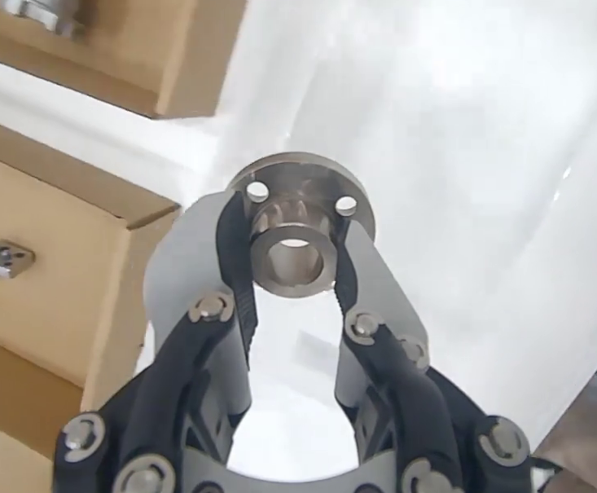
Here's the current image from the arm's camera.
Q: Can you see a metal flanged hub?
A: yes
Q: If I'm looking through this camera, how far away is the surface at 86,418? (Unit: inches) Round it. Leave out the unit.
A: 3
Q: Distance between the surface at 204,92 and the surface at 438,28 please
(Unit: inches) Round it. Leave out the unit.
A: 6
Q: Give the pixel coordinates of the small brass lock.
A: small brass lock not found
